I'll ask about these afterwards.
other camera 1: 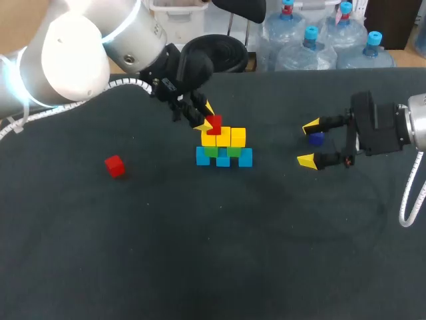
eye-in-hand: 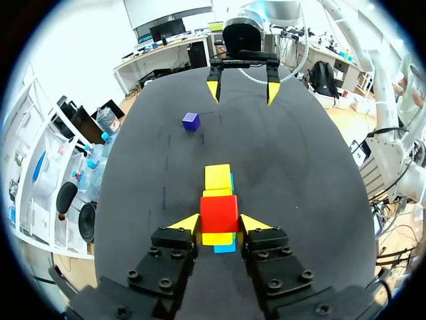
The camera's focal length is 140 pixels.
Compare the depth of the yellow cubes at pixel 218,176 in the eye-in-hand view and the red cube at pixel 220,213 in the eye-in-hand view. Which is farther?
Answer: the yellow cubes
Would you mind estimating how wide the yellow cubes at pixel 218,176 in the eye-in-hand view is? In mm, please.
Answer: approximately 30 millimeters
